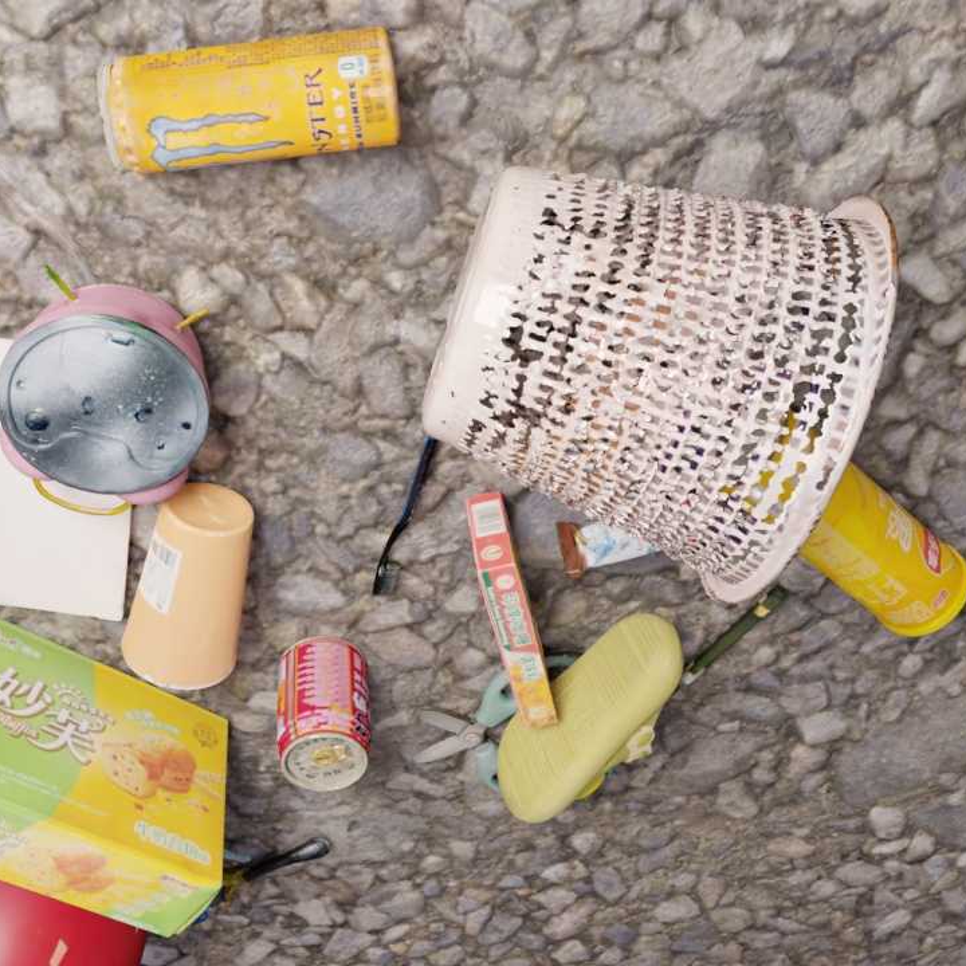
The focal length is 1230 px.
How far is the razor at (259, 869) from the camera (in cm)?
104.5
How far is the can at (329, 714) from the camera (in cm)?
87.8
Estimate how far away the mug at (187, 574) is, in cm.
81.0
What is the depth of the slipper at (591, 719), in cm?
89.2
